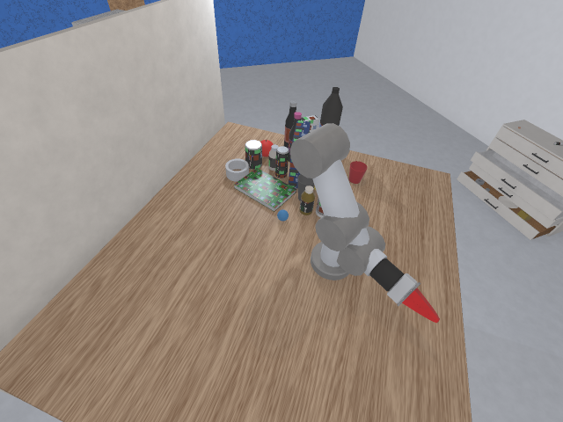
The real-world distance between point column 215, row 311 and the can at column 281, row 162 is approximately 64.5 centimeters.
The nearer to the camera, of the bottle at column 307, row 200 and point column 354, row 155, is the bottle at column 307, row 200.
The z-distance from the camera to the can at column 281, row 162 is 121.5 centimeters.
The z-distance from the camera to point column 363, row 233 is 83.5 centimeters.
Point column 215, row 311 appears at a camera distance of 84.7 centimeters.
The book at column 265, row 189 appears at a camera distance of 119.7 centimeters.
